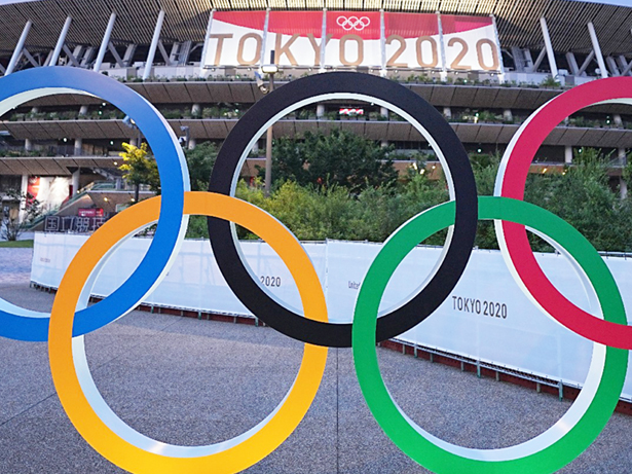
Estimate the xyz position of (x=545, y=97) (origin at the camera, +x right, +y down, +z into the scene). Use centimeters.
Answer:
(1669, -1016, 3985)

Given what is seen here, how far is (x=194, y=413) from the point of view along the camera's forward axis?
594 centimetres

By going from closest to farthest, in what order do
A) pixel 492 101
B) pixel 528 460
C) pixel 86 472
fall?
pixel 528 460, pixel 86 472, pixel 492 101

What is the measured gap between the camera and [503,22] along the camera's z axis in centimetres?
4459

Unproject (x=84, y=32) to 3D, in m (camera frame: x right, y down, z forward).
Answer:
(-19.78, -17.61, 49.25)

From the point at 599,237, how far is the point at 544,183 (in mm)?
3453

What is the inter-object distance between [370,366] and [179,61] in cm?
4940

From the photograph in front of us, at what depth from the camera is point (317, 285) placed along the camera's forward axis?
3636 millimetres

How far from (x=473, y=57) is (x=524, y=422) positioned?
3959cm

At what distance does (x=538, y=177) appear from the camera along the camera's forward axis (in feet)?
48.5

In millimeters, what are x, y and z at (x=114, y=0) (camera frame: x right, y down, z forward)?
(-15780, -18639, 44911)

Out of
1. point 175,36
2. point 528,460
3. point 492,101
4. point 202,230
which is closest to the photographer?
point 528,460

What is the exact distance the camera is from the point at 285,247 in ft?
11.9

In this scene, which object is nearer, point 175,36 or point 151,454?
point 151,454

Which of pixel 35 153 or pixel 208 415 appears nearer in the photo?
pixel 208 415

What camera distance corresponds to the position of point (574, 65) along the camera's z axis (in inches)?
1875

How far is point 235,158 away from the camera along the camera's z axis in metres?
3.58

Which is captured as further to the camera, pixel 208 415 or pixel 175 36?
pixel 175 36

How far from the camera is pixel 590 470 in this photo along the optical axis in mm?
4547

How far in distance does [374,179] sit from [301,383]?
76.3 ft

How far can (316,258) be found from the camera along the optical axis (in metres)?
11.3

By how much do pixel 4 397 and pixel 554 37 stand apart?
165 feet

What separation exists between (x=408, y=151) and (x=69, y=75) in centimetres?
3866
